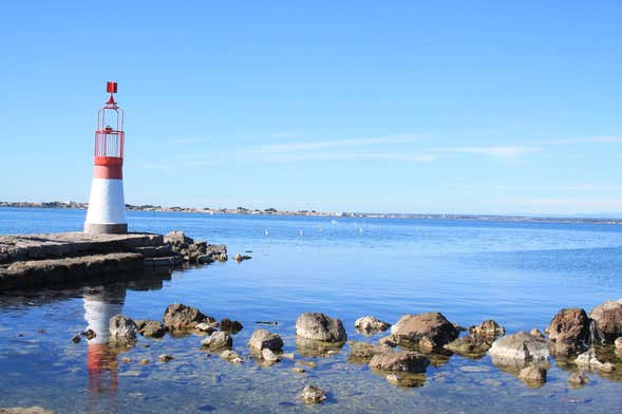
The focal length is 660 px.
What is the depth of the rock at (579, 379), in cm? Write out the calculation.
Edge pixels: (568, 379), (588, 379)
Real size ≈ 38.7 cm
Size in the image = 588 - 568 = 20 px
Distance from the camera = focal length × real size / size in the image = 660 × 38.7 / 20 = 1277.1 cm
